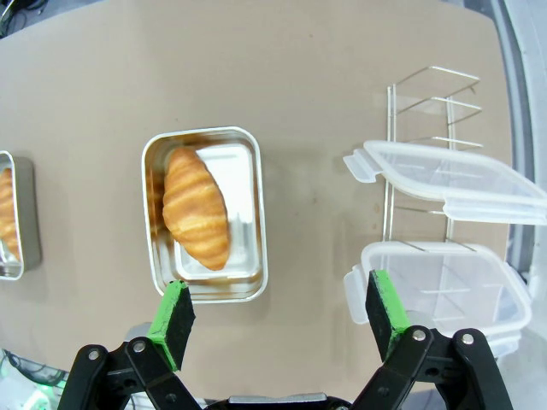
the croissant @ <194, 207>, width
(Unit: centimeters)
roughly 7.0 centimeters
